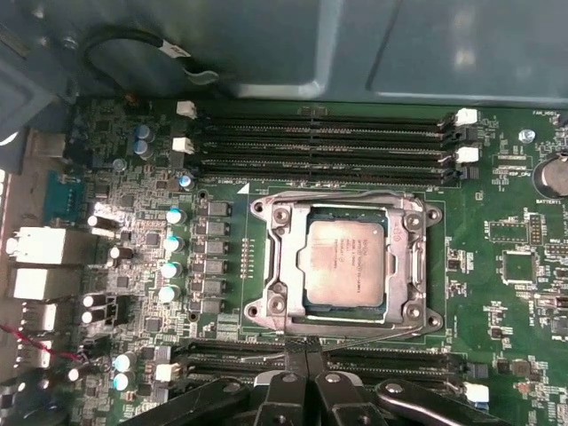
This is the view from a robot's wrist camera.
**Quick one: depth of pixel 192,212? I need it in metres.**
Looks like 0.195 meters.

**What depth does the camera see pixel 398,371 at? I need it in metres.**
It's about 0.173 meters away.

**In this photo, does pixel 197,295 lie less than 0.5 meters from the point the shot was taken from?**
yes

**How far does pixel 152,149 lie from the point of view of this shot? I need it in metres.**
I'd estimate 0.199 meters.

**Give me the depth of pixel 381,250. I need it in metres.**
I'd estimate 0.180 meters.

**how far away is pixel 512,377 from the camera in this shot
I need it in metres.**
0.177 meters or so.

**Is pixel 57,147 nearer than 0.1 meters to the camera or not?**
no

